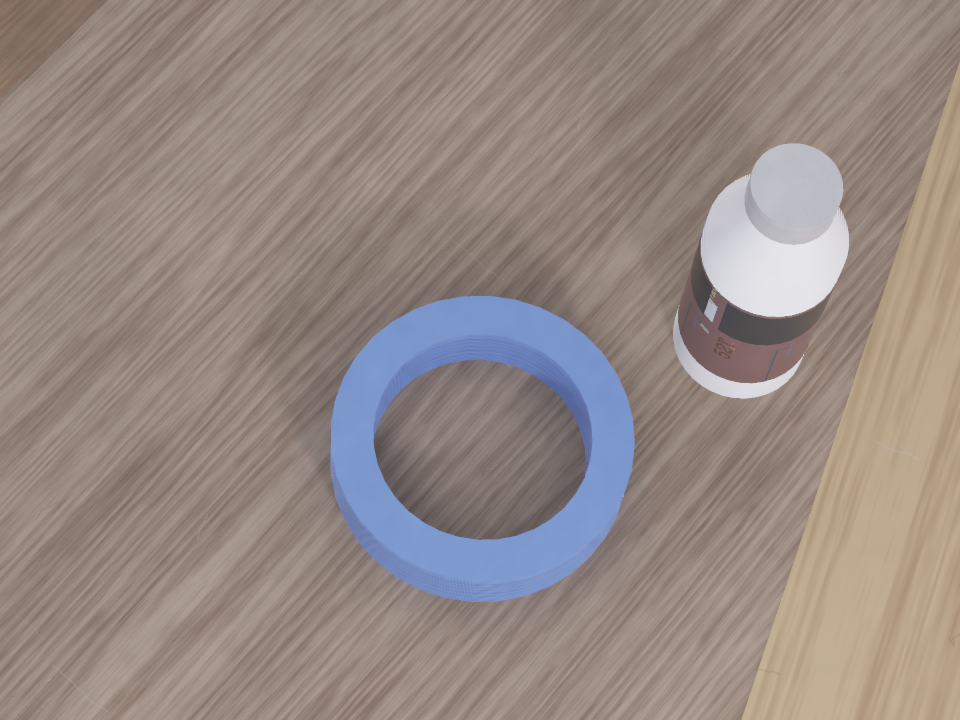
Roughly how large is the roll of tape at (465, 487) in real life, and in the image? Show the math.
Actual span ≈ 10.7 cm
Endpoints: (431, 592), (527, 304)
Span in pixels = sqrt((527 - 431)^2 + (592 - 304)^2) = 304 px
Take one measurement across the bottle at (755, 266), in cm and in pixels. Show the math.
Actual span ≈ 4.7 cm
Endpoints: (697, 247), (831, 292)
Span in pixels = sqrt((831 - 697)^2 + (292 - 247)^2) = 141 px
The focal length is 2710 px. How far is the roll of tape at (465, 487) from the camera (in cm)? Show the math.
Depth = focal length * actual span / span in pixels = 2710 * 10.7 / 304 = 95.4 cm
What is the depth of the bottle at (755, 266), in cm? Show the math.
Depth = focal length * actual span / span in pixels = 2710 * 4.7 / 141 = 90.3 cm
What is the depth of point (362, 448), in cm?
93.3
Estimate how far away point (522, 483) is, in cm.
95.8
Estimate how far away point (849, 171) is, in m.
1.01
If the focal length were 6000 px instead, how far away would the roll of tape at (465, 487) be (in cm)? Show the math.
Depth = focal length * actual span / span in pixels = 6000 * 10.7 / 304 = 211.2 cm
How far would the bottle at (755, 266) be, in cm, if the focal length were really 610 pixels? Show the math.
Depth = focal length * actual span / span in pixels = 610 * 4.7 / 141 = 20.3 cm
